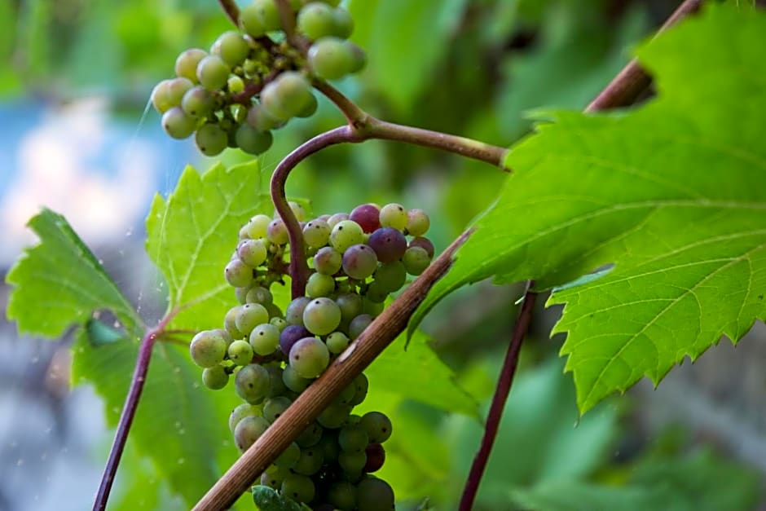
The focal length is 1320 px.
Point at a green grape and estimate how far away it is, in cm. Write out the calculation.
Position in the image: (286, 95)
Endpoints: (266, 110), (307, 80)
Apparent size = √((307 - 266)² + (110 - 80)²) = 51 px
Real size ≈ 1.2 cm
Distance = focal length × real size / apparent size = 1320 × 1.2 / 51 = 31.1 cm
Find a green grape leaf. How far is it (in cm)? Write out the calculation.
Position in the image: (202, 238)
Endpoints: (178, 328), (220, 165)
Apparent size = √((220 - 178)² + (328 - 165)²) = 168 px
Real size ≈ 5.2 cm
Distance = focal length × real size / apparent size = 1320 × 5.2 / 168 = 40.9 cm
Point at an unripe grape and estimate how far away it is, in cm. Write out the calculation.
Position in the image: (331, 58)
Endpoints: (308, 55), (354, 62)
Apparent size = √((354 - 308)² + (62 - 55)²) = 47 px
Real size ≈ 1.0 cm
Distance = focal length × real size / apparent size = 1320 × 1.0 / 47 = 28.1 cm
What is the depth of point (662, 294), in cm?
35.3
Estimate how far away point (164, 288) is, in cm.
41.3
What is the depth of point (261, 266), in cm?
34.9
